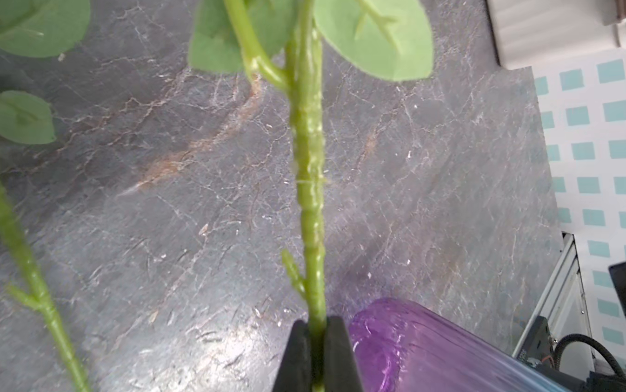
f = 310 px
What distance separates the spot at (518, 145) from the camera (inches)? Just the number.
18.2
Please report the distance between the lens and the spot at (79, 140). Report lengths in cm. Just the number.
14.8
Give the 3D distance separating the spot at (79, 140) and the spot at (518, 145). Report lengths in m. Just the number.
0.527
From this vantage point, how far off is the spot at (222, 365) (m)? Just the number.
0.194
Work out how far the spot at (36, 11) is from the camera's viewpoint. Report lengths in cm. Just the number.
11.5
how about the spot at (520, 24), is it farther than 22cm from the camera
Yes
